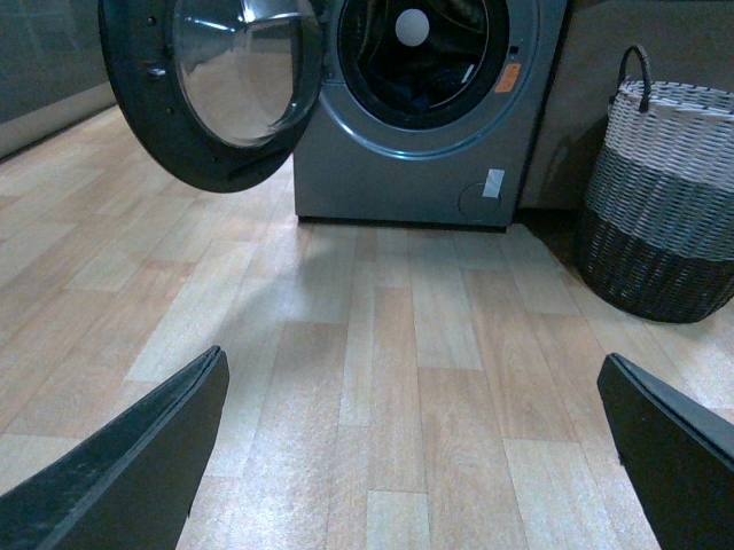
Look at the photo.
Give the 3D distance separating the point at (471,380) and the point at (56,254).
(a) 1.868 meters (b) 0.980 meters

(b)

quick check: the point at (680,300) or the point at (554,454) closer to cam?
(a) the point at (680,300) (b) the point at (554,454)

(b)

distance from camera to the point at (56,254)?
(a) 2.601 meters (b) 1.066 meters (c) 1.665 meters

(b)

The point at (107,273) or the point at (656,111): which one is farther away from the camera?
(a) the point at (107,273) (b) the point at (656,111)

(a)

What's the distance to the point at (471,380) from the camera position?
(a) 3.062 meters (b) 1.588 meters (c) 5.905 meters (d) 0.824 meters

(d)

